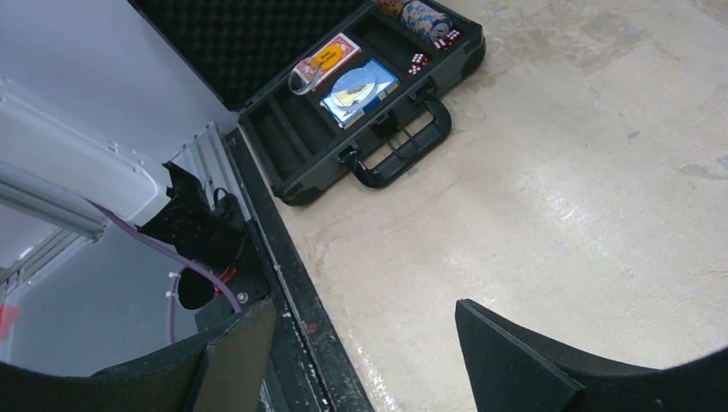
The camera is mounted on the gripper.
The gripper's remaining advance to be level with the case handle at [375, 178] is 28.3 cm.
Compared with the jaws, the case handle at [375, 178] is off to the right.
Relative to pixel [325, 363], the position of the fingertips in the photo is higher.
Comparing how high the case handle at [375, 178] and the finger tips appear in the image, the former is higher.
